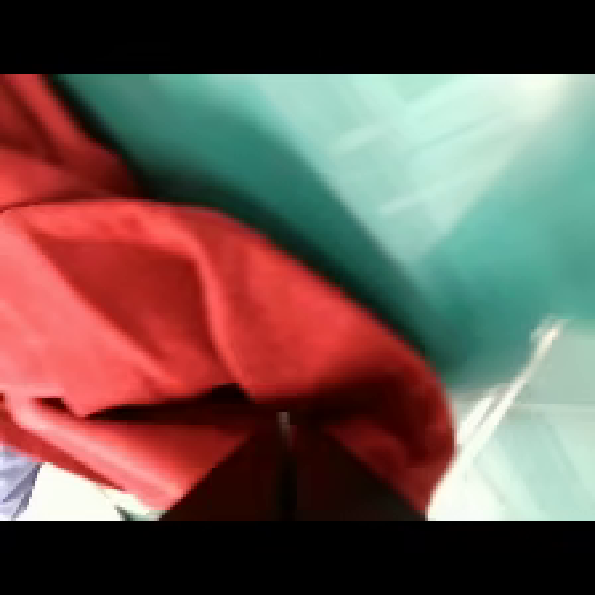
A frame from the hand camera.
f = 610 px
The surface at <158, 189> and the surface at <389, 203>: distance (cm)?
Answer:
about 8.0 cm
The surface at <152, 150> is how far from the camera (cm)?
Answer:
about 17.7 cm
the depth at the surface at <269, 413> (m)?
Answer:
about 0.153 m
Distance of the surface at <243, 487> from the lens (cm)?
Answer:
about 11.9 cm
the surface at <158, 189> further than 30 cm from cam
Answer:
no
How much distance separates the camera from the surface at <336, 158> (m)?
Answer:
about 0.138 m
